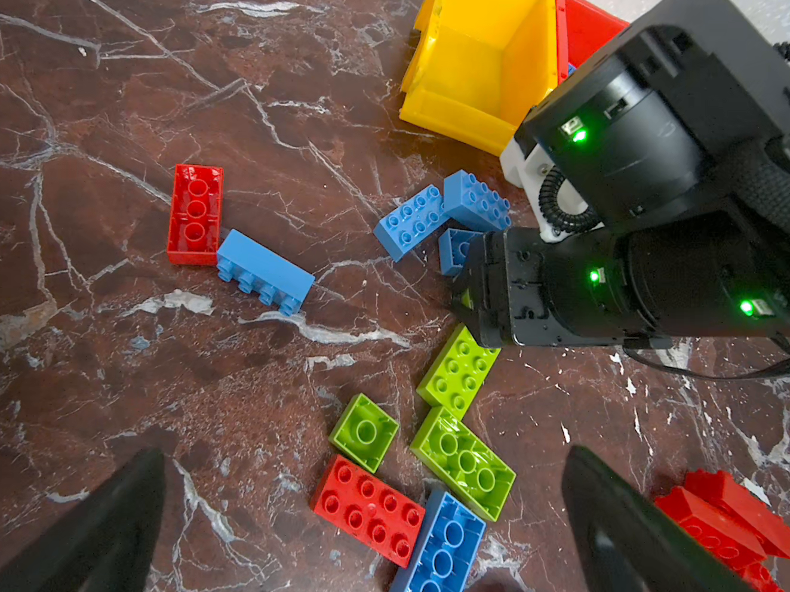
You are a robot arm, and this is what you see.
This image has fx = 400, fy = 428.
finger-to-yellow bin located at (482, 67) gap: 0.446 metres
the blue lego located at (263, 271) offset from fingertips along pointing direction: 0.169 metres
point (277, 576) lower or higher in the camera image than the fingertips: lower
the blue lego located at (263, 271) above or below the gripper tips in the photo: above
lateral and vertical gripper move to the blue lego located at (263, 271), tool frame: 0.062 metres left, 0.046 metres down
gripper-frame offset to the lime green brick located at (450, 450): 0.061 metres right, 0.148 metres down, 0.120 metres forward
